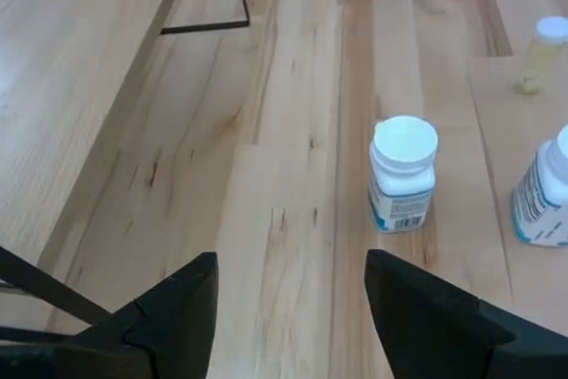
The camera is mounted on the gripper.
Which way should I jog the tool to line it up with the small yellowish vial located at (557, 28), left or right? right
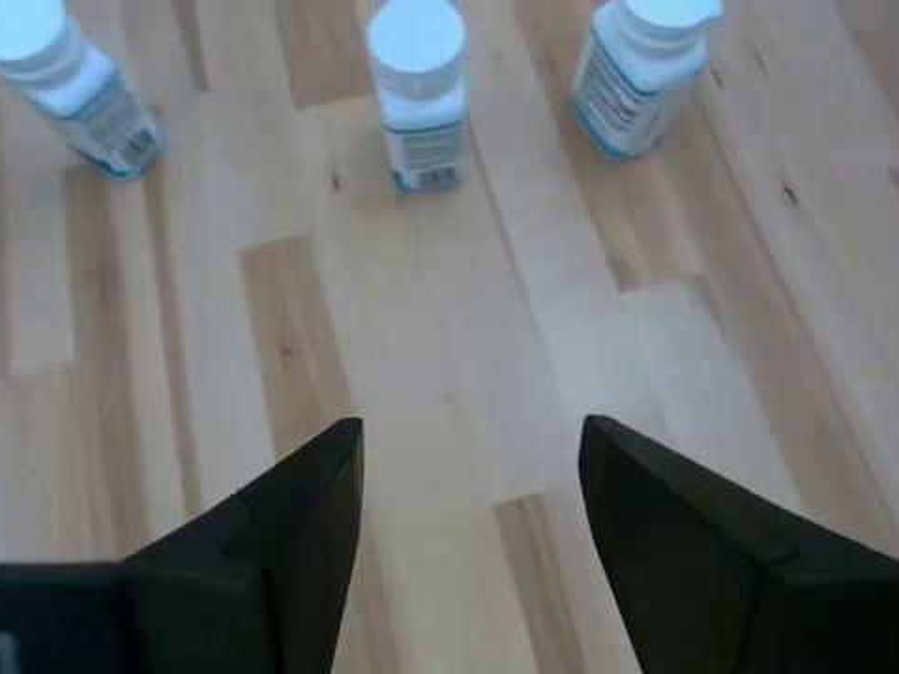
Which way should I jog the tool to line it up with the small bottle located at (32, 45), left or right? left
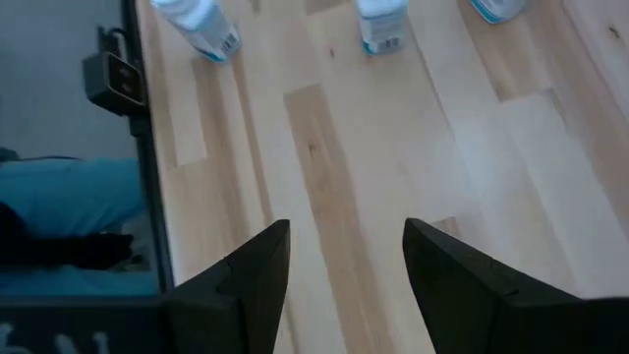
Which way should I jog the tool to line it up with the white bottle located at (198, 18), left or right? left
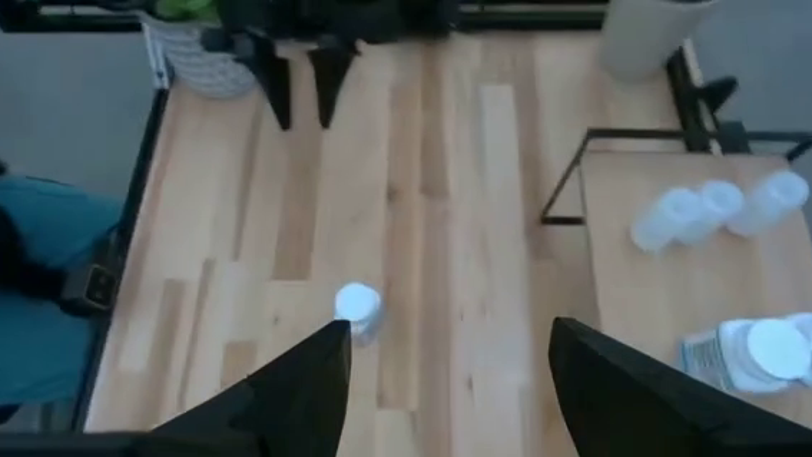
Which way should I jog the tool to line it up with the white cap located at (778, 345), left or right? right
